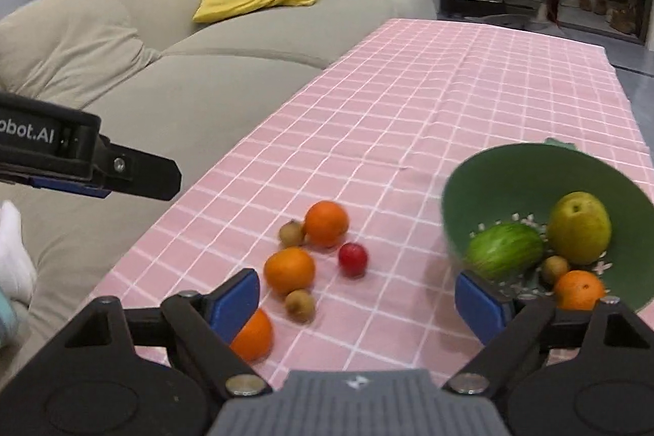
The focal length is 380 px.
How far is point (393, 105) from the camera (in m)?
0.58
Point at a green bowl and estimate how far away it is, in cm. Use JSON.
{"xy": [500, 183], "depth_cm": 34.5}
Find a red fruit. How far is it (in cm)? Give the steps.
Pixel: (354, 256)
Endpoints: (353, 242), (353, 277)
Size in the image = 277 − 242 = 35 px
Real size ≈ 3.0 cm
Distance from the camera = focal length × real size ÷ size in the image = 380 × 3.0 ÷ 35 = 32.6 cm
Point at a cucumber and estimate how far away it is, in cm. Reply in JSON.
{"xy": [503, 249], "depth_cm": 20.6}
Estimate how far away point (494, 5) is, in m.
2.39
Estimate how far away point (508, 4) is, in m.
2.30
